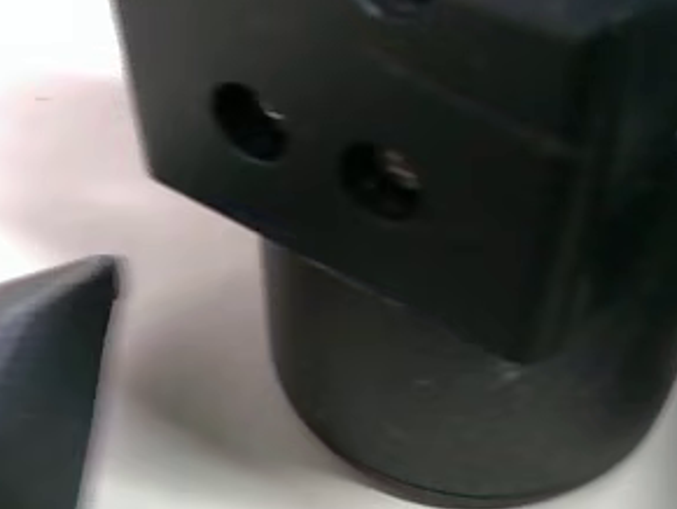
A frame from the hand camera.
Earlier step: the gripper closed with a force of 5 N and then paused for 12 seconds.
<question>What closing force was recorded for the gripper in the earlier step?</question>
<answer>5 N</answer>
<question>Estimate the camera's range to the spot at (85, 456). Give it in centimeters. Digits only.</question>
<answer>8.3</answer>
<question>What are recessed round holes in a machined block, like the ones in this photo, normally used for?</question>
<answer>Holding screws or bolts</answer>
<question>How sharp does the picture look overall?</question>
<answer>The picture is soft and somewhat blurry, with little fine detail.</answer>
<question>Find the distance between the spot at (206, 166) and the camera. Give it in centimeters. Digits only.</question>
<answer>6.7</answer>
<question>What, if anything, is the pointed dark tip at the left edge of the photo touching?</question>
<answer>Nothing visible</answer>
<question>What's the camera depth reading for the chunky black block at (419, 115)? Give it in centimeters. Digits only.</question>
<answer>5.3</answer>
